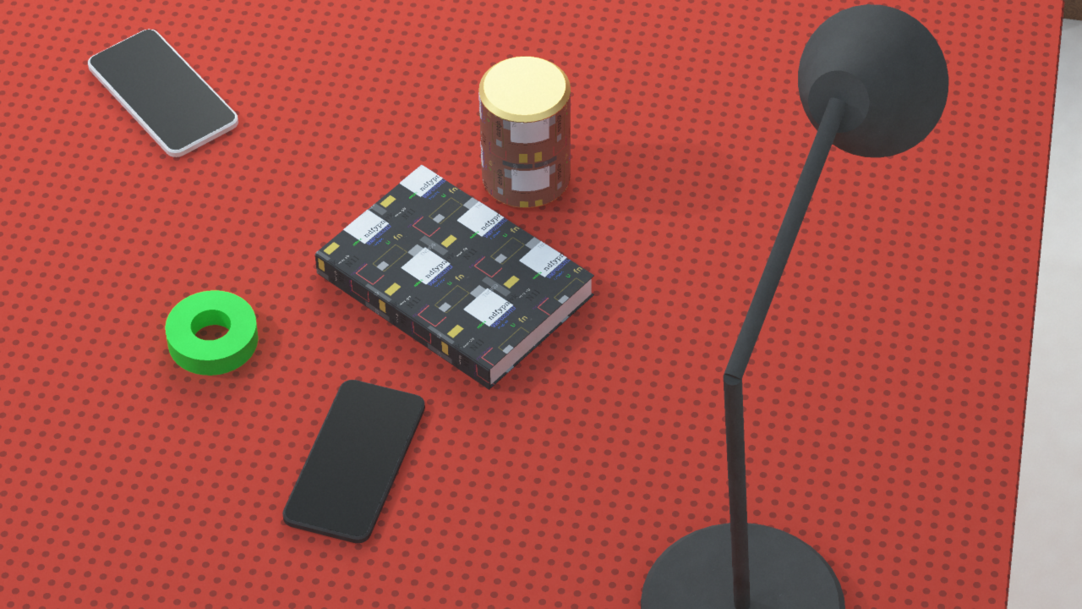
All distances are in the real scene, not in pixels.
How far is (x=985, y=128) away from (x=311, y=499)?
0.674 meters

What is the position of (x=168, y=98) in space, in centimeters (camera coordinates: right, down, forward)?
(-31.8, -17.6, 237.0)

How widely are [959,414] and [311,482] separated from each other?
504 mm

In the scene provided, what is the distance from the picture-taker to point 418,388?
2174 mm

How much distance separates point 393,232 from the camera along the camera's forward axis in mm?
2247

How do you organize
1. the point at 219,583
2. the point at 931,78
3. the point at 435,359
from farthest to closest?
1. the point at 435,359
2. the point at 219,583
3. the point at 931,78

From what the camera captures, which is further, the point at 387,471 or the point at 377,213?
the point at 377,213

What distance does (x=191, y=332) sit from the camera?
7.178 ft

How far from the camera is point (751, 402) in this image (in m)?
2.163

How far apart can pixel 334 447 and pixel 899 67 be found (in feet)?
1.899

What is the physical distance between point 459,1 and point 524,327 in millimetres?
402

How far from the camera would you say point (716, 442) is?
213.7 centimetres

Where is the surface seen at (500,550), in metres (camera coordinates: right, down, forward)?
(-0.031, 0.184, 2.074)

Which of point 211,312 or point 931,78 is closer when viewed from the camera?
point 931,78

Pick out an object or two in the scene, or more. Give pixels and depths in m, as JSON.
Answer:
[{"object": "phone", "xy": [354, 461], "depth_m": 2.118}]

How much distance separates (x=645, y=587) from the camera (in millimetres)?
2033

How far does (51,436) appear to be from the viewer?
2147mm

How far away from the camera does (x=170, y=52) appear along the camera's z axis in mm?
2406
